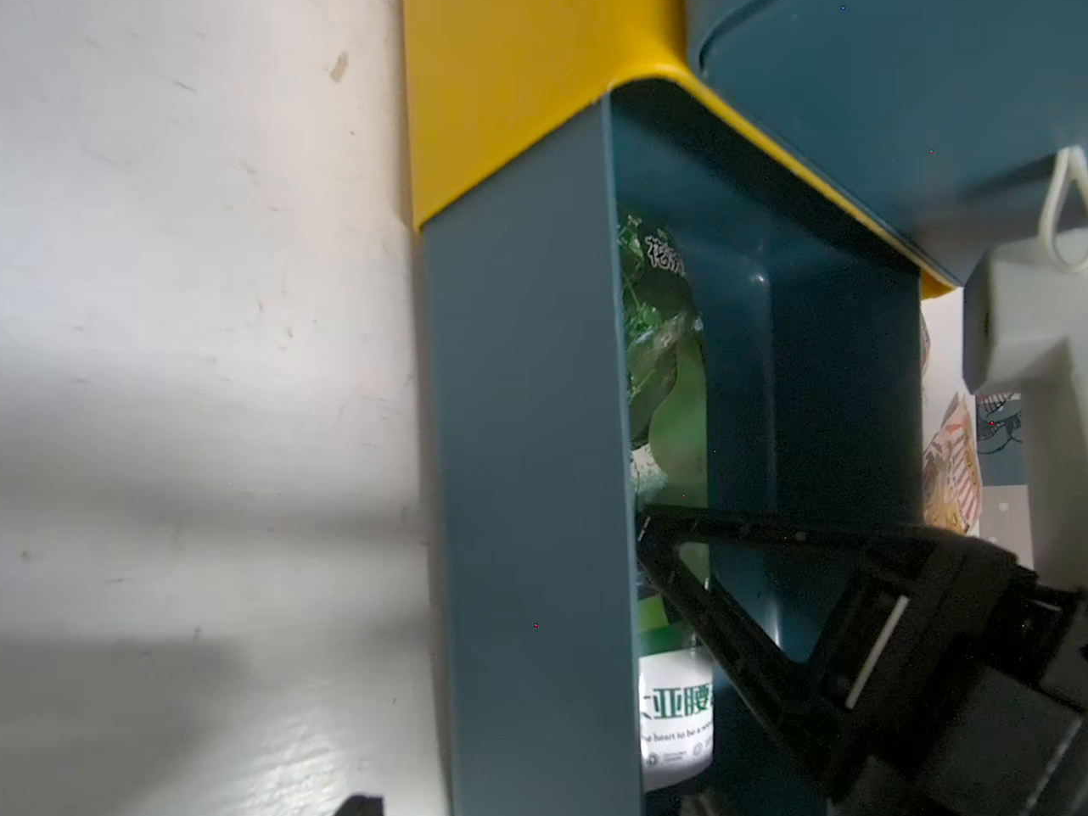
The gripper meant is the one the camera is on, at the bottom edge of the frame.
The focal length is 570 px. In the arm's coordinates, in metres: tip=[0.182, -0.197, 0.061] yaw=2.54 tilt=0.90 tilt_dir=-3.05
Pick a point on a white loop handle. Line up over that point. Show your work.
White loop handle: pixel (1068, 161)
Going straight down, the gripper lands at: (378, 733)
Error right in the picture ≈ 0.080 m
Error up in the picture ≈ 0.111 m
Picture right, in the arm's axes = (cos(yaw), sin(yaw)) = (cos(2.54), sin(2.54)) = (-0.824, 0.566)
Picture up, in the arm's axes = (-sin(yaw), cos(yaw)) = (-0.566, -0.824)
Move = error right · picture right + error up · picture up = 0.080 · (-0.824, 0.566) + 0.111 · (-0.566, -0.824) = (-0.129, -0.046) m
Goal = tip + move = (0.182, -0.197) + (-0.129, -0.046) = (0.053, -0.243) m
Length of the move = √((-0.129)² + (-0.046)²) = 0.137 m
Lined up before moving (within 0.02 m)? 0.137 ≥ 0.02, so no
